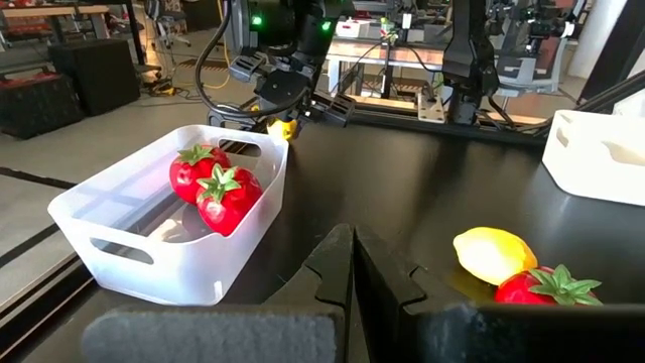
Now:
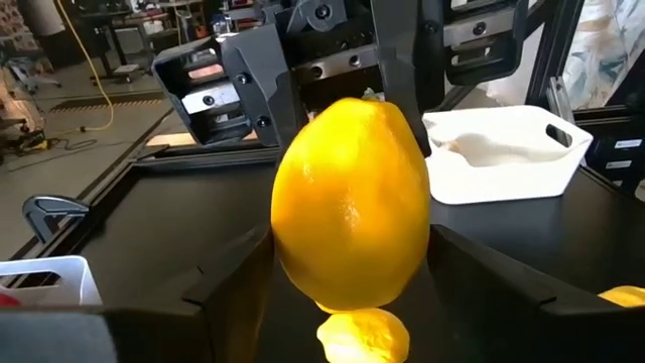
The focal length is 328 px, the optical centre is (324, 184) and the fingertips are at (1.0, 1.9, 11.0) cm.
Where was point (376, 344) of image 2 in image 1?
[513, 253]
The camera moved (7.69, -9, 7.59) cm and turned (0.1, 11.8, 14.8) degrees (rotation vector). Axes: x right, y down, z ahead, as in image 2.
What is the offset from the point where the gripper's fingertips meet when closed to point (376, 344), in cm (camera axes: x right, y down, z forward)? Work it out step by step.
In image 1: (513, 253)
Lens distortion: small
Without the rotation = (513, 253) rotated by (-0.1, -11.8, -14.8) degrees = (442, 209)
Disparity in y = 209 - 344 = -135 px
Pixels from centre = 209 - 184 = 25 px
Depth = (focal length × move down - pixels from centre × move ahead) / disparity = (328 × (-9) - 25 × 7.59) / (-135) = (-2952 - 189.75) / (-135) = -3141.75 / (-135) = 23.3 cm
Right of the camera = (x - centre x) × depth / focal length = (376 - 324) × 23.3 / 328 = 3.7 cm
Down from the camera = (y - centre y) × depth / focal length = (344 - 184) × 23.3 / 328 = 11.4 cm
From the fingertips = (right, down, depth) - fingertips = (3.7, 11.4, 23.3) - (1.0, 1.9, 11.0) = (2.7, 9.5, 12.3) cm
If I closed now, would that point be between the fingertips? no
